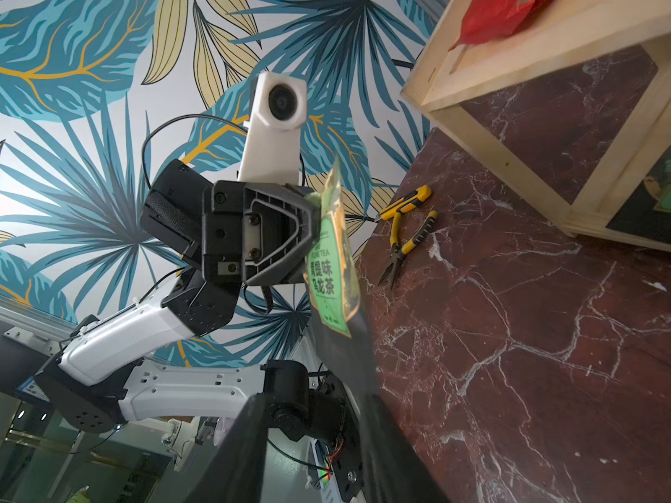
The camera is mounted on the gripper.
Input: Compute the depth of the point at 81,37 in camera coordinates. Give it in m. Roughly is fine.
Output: Approx. 0.49m.
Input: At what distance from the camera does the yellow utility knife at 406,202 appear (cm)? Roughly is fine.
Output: Approx. 58cm.
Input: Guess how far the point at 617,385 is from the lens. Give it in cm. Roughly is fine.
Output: Approx. 24cm.
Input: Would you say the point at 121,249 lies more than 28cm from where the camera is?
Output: Yes.
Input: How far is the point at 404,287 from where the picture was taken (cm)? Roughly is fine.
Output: Approx. 50cm.
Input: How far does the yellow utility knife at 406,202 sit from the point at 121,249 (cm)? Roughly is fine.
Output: Approx. 63cm.
